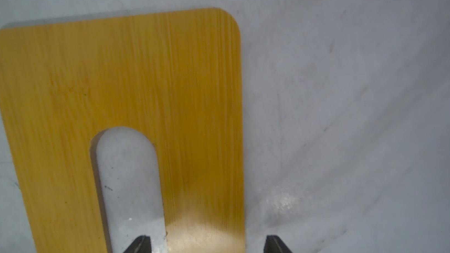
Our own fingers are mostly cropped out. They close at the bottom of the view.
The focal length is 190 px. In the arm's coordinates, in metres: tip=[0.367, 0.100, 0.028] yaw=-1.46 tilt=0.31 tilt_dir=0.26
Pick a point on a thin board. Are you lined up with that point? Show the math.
Thin board: pixel (146, 72)
Going straight down, the gripper lands at: (210, 233)
Error right in the picture ≈ -0.032 m
Error up in the picture ≈ 0.081 m
Picture right, in the arm's axes = (cos(yaw), sin(yaw)) = (cos(-1.46), sin(-1.46)) = (0.111, -0.994)
Picture up, in the arm's axes = (-sin(yaw), cos(yaw)) = (0.994, 0.111)
Move = error right · picture right + error up · picture up = -0.032 · (0.111, -0.994) + 0.081 · (0.994, 0.111) = (0.077, 0.041) m
Target = tip + move = (0.367, 0.100) + (0.077, 0.041) = (0.444, 0.141) m
Distance to move = √(0.077² + 0.041²) = 0.087 m
Lined up (within 0.02 m)? 0.087 ≥ 0.02, so no
